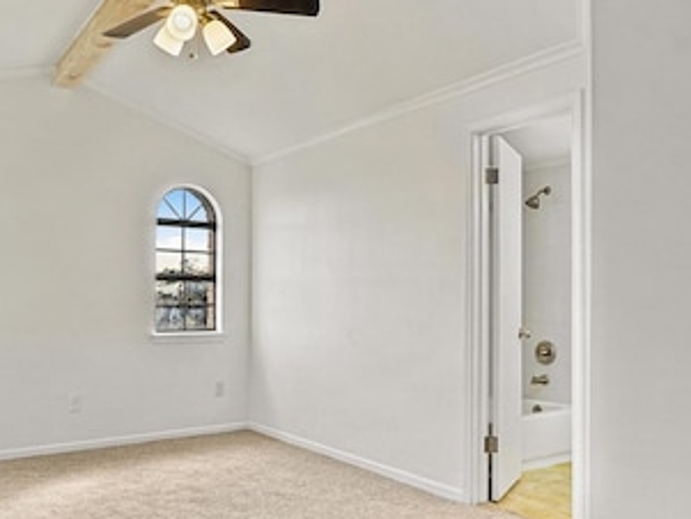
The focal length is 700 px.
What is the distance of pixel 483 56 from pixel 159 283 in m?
3.04

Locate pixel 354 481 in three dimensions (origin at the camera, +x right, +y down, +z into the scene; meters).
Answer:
(0.05, 1.34, 4.11)

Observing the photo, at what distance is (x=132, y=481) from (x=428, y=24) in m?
3.02

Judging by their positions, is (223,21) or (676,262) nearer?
(676,262)

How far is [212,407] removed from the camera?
215 inches

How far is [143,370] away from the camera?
5.16 meters

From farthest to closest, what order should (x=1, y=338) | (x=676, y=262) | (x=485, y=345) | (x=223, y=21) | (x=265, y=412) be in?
(x=265, y=412) → (x=1, y=338) → (x=485, y=345) → (x=223, y=21) → (x=676, y=262)

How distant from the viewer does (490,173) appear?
3852mm

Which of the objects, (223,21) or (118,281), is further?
(118,281)

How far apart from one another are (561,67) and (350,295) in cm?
196

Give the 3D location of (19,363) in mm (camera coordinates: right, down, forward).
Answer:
(-2263, 729, 4657)

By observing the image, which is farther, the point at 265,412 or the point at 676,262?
the point at 265,412

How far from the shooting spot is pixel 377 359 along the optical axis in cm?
440

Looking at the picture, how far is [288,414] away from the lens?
519 centimetres

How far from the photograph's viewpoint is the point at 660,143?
6.83ft

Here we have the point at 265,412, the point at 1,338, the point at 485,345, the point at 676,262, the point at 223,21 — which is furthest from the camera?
the point at 265,412

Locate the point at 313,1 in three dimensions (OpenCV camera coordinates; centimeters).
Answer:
(-13, -96, 267)

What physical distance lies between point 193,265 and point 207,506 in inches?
94.8

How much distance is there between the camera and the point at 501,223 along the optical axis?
12.9ft

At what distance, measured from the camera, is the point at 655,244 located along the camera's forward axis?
2.07 meters

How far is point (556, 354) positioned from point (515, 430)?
2016 millimetres

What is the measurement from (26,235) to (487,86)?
3.20m

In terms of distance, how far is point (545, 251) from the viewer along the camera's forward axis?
240 inches
